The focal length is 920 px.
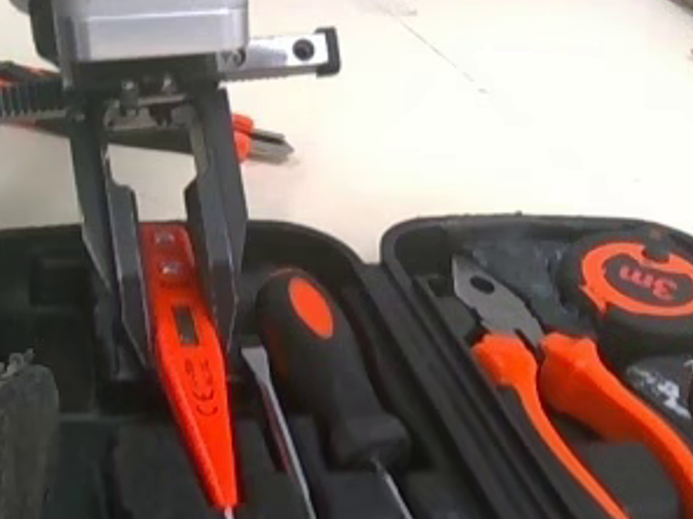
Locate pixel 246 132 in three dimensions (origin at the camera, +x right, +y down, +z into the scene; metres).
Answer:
(-0.048, -0.060, 0.440)

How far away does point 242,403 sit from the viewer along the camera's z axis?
261 millimetres

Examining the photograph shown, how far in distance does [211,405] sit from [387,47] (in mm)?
421

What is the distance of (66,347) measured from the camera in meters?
0.271

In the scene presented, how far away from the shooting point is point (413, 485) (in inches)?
9.38

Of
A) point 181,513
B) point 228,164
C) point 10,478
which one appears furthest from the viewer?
point 228,164

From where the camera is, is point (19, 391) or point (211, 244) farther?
point (211, 244)

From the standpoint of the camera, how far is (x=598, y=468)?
0.839ft

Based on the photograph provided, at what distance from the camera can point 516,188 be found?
46.9 cm

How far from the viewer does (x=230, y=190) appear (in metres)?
0.269

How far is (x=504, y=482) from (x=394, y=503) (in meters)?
0.029

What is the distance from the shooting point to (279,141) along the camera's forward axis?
0.444 m

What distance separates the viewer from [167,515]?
0.701ft

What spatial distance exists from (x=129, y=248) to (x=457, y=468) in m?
0.109

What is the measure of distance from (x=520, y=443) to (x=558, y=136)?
32.7 centimetres

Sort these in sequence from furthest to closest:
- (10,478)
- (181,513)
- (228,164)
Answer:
(228,164), (181,513), (10,478)

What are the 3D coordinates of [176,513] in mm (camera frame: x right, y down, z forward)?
(-41, 61, 215)

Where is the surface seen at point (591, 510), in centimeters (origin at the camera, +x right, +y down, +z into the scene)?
(6.2, 6.4, 23.3)

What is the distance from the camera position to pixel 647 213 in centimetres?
47.5

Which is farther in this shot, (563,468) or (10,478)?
(563,468)

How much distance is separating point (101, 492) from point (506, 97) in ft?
1.376

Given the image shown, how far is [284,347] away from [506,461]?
0.244ft
